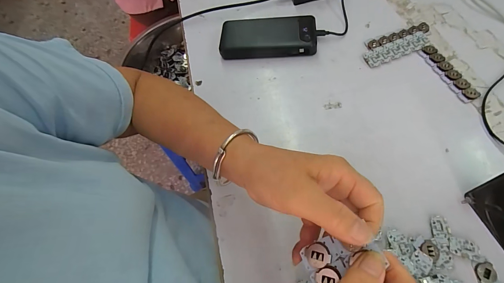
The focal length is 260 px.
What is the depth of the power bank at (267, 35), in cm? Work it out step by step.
Edges: (219, 41), (316, 34)
Actual span ≈ 16.2 cm
Apparent span = √((316 - 219)² + (41 - 34)²) = 97 px
Depth = focal length × actual span / apparent span = 260 × 16.2 / 97 = 43.4 cm
